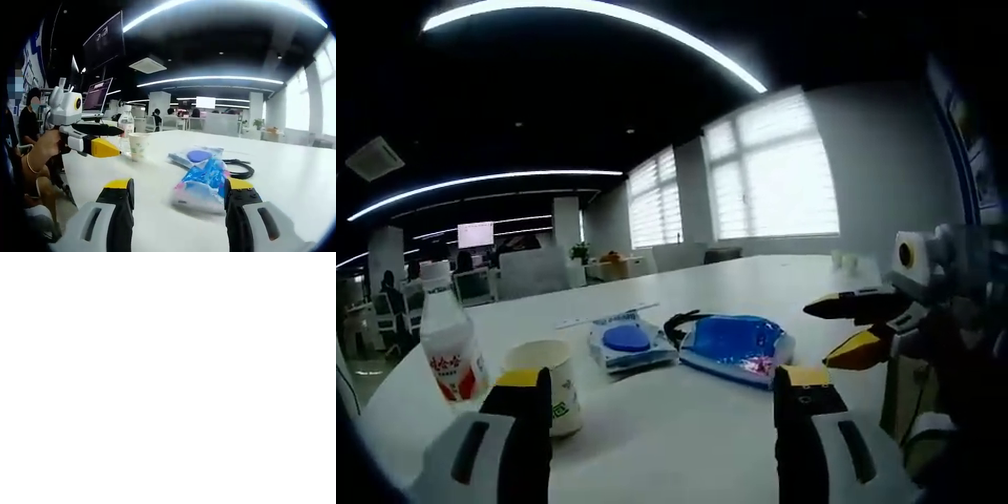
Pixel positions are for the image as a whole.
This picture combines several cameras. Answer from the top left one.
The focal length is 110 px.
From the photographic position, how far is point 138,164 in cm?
32.0

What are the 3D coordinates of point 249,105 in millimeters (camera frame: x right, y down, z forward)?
(3795, -987, 4308)

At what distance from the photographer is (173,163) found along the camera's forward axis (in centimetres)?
34.7

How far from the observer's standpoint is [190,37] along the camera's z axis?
1966 mm

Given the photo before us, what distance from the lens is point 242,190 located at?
6.6 centimetres

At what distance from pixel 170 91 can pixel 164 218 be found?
552.9cm

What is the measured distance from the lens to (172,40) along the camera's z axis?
2.165 metres

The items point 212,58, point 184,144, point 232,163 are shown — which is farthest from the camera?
point 212,58

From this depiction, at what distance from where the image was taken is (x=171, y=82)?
4905 millimetres

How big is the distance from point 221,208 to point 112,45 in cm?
87.7

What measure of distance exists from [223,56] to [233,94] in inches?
108.58

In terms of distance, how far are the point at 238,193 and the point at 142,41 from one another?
124.50 inches

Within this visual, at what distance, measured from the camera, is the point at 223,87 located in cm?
478.2

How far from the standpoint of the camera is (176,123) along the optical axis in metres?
3.283

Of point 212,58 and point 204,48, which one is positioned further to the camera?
point 212,58

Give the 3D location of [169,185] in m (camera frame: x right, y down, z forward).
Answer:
(0.001, 0.127, 0.219)

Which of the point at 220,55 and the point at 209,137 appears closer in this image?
the point at 209,137
